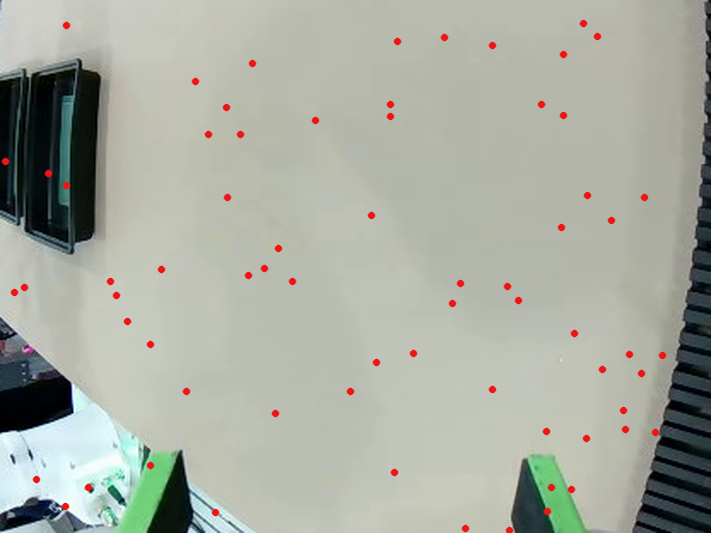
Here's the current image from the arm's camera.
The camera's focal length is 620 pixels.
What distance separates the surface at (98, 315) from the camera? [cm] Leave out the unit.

58.6

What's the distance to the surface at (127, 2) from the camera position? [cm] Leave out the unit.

49.9

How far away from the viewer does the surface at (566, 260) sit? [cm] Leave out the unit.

26.6

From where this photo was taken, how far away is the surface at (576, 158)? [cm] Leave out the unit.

25.8

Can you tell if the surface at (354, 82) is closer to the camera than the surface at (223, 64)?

yes

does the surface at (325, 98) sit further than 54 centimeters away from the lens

no

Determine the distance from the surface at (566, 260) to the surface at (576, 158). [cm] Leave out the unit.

4.6

